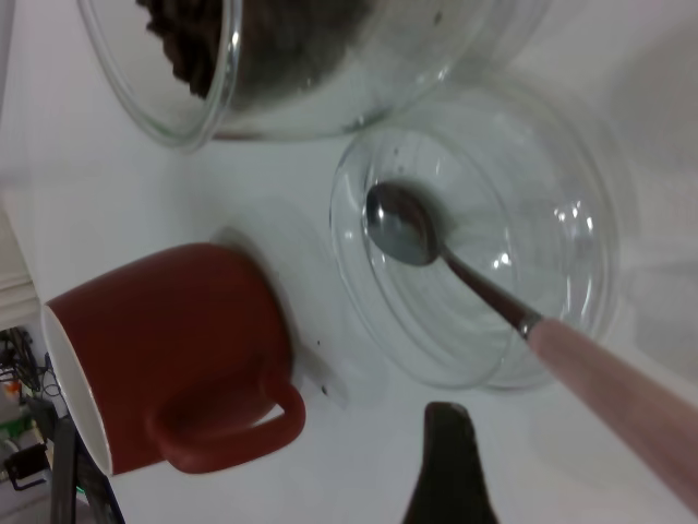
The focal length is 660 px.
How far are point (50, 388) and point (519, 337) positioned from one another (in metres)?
1.647

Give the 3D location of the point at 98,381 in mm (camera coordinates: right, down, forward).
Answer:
(-93, 43, 254)

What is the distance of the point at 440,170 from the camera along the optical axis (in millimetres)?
194

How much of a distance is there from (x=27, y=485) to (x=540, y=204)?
2479mm

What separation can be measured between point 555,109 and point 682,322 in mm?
56

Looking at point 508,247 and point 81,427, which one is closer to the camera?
point 508,247

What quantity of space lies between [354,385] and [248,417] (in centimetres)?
5.5

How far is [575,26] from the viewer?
0.147 m

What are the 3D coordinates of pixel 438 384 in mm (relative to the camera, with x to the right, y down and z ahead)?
(33, 40, 227)

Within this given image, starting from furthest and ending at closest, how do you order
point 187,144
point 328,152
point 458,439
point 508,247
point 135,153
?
point 135,153, point 328,152, point 508,247, point 187,144, point 458,439

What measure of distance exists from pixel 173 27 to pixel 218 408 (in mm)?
170

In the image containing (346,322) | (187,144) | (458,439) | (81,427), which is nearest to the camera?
(458,439)

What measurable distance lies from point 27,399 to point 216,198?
82.50 inches

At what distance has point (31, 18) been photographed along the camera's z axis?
1.624 feet

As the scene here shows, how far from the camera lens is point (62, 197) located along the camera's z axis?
0.588 m

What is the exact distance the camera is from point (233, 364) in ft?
0.917

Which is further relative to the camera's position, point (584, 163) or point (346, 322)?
point (346, 322)

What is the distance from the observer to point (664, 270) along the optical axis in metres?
0.148

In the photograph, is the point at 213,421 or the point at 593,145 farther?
the point at 213,421

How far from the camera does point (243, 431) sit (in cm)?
25.9

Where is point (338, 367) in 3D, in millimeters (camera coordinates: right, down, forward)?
(-2, 42, 280)

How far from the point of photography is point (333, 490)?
322 mm

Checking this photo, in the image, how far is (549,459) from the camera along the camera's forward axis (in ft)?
0.642
